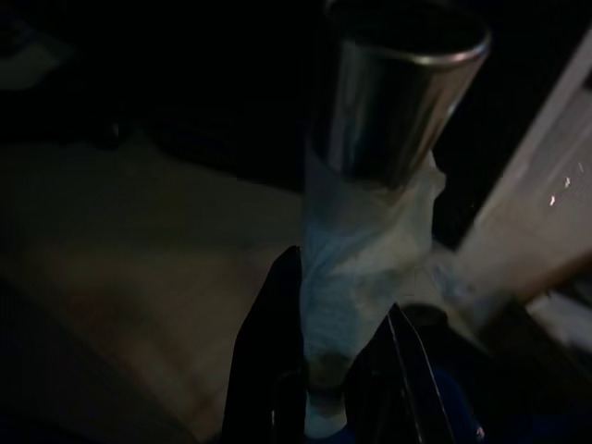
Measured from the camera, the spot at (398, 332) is 7 centimeters away.
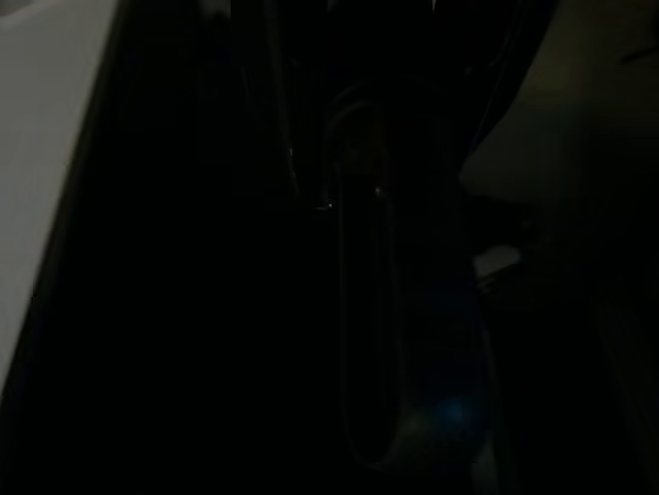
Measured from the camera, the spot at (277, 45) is 6 centimeters away.
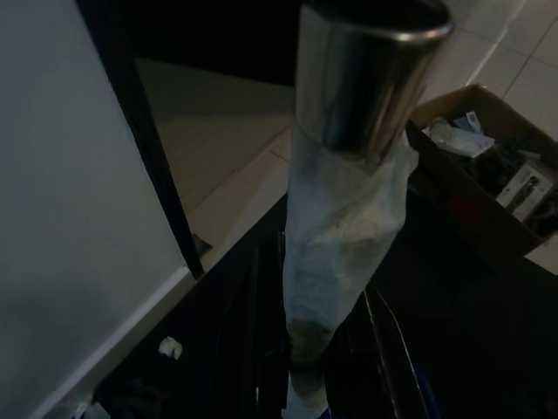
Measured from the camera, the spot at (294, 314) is 6 centimeters away.
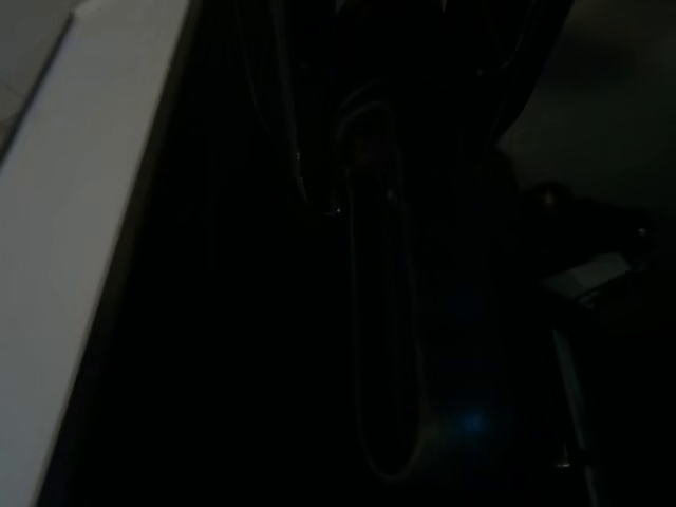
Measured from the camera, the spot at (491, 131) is 7 centimeters away.
